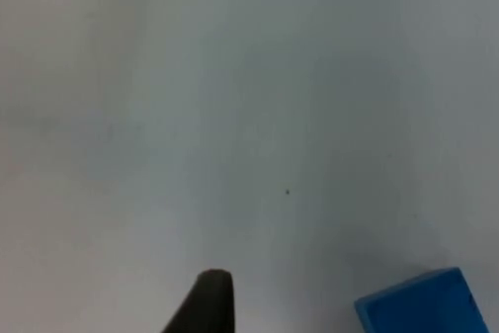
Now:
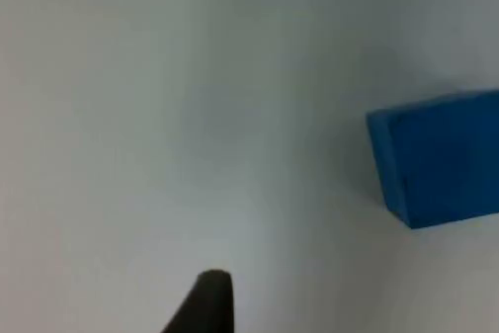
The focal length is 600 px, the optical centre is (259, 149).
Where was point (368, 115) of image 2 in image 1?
[355, 302]
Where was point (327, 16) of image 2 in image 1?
[306, 222]
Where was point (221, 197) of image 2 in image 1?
out of view
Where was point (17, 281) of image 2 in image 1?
out of view
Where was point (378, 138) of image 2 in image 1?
[365, 323]
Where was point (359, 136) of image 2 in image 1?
[351, 322]
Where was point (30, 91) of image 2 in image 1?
[64, 322]
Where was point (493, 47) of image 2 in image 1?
[448, 230]
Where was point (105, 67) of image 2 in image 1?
[126, 292]
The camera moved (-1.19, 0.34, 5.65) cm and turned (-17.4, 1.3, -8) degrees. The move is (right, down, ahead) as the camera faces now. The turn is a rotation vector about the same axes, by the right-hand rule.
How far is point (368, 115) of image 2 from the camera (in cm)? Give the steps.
Same point in image 1: (355, 302)
Lens distortion: small
With the camera's turn undone = (355, 302) rotated by (17.4, -1.3, 8) degrees = (329, 127)
Parallax in x = 329 - 368 = -39 px
Pixels from centre = 329 - 259 = 70 px
Depth = (focal length * move right - pixels from centre * move ahead) / parallax = (600 * (-1.19) - 70 * 5.65) / (-39) = (-714 - 395.5) / (-39) = -1109.5 / (-39) = 28.4 cm
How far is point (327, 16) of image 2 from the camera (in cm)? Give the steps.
Same point in image 1: (306, 222)
Lens distortion: small
With the camera's turn undone = (306, 222) rotated by (17.4, -1.3, 8) degrees = (295, 44)
Parallax in x = 295 - 327 = -32 px
Pixels from centre = 295 - 259 = 36 px
Depth = (focal length * move right - pixels from centre * move ahead) / parallax = (600 * (-1.19) - 36 * 5.65) / (-32) = (-714 - 203.4) / (-32) = -917.4 / (-32) = 28.7 cm
